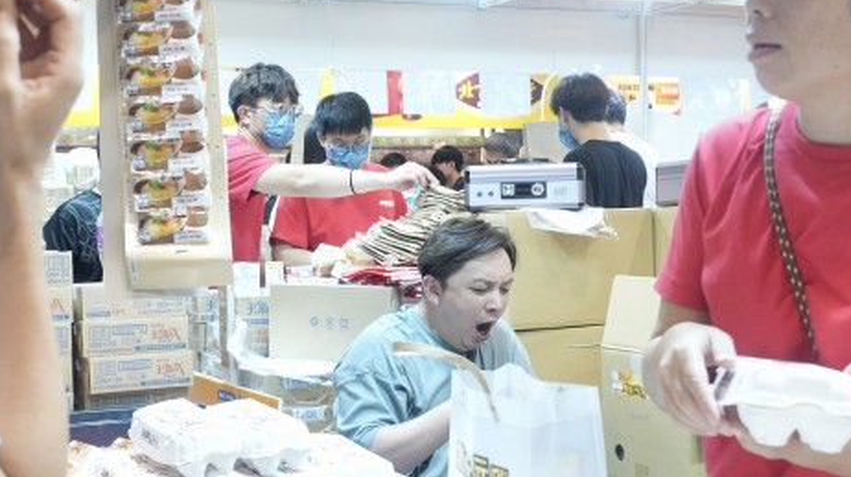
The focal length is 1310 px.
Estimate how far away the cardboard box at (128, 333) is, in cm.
373.0
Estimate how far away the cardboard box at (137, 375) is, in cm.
373.0
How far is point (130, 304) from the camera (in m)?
3.736
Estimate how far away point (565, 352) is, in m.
4.824
